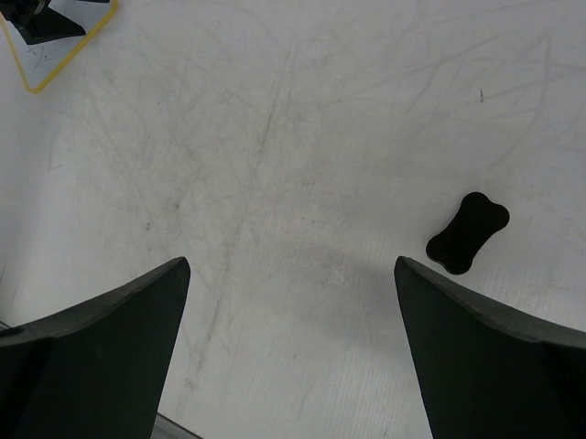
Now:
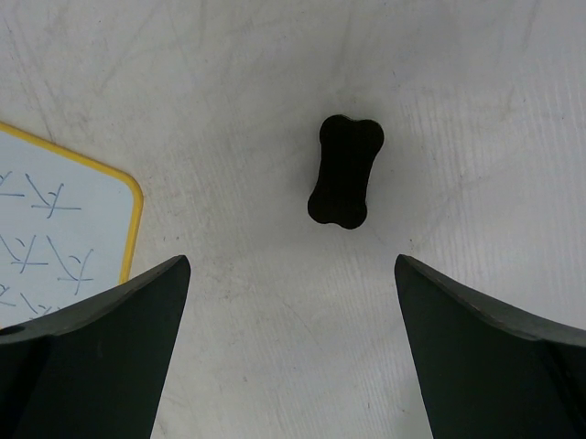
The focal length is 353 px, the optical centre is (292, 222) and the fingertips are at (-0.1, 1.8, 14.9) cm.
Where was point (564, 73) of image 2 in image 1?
out of view
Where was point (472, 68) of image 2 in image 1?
out of view
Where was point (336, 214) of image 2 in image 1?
[446, 258]
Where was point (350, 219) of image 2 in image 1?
[455, 265]
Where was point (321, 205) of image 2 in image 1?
[438, 247]
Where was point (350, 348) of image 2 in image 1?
[396, 373]
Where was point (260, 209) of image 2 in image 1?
[387, 232]
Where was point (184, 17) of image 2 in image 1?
[406, 92]
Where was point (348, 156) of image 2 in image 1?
[476, 222]
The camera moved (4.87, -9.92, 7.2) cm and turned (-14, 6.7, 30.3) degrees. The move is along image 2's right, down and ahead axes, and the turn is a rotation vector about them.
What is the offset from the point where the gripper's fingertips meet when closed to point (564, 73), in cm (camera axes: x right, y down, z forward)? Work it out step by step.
In image 1: out of view, so can't triangulate
Depth by eye ≈ 20.3 cm
Right of the camera ≈ 16.0 cm
Down from the camera ≈ -8.7 cm
From the fingertips = (right, down, depth) - fingertips = (16.0, -8.7, 20.3) - (-0.1, 1.8, 14.9) = (16.1, -10.5, 5.4) cm
Is that point where the fingertips would close? no
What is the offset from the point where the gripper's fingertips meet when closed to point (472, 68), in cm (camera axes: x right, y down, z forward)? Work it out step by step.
In image 1: out of view, so can't triangulate
Depth by eye ≈ 21.3 cm
Right of the camera ≈ 11.1 cm
Down from the camera ≈ -9.5 cm
From the fingertips = (right, down, depth) - fingertips = (11.1, -9.5, 21.3) - (-0.1, 1.8, 14.9) = (11.2, -11.3, 6.4) cm
Is that point where the fingertips would close? no
